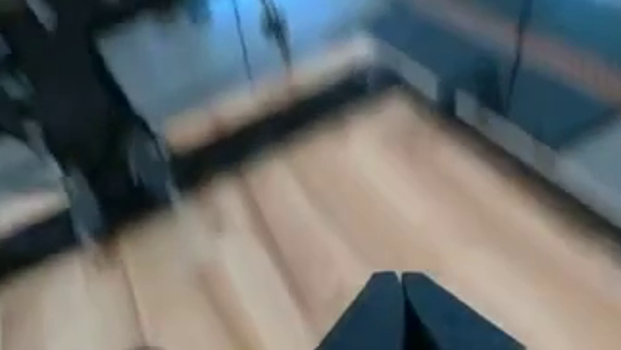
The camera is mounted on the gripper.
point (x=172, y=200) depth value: 74.8 cm
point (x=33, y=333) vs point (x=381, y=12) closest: point (x=33, y=333)
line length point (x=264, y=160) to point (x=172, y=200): 11.8 cm
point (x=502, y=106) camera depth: 72.6 cm
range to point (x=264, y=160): 76.0 cm
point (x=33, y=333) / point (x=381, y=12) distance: 275.0 cm
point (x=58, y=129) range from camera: 66.2 cm
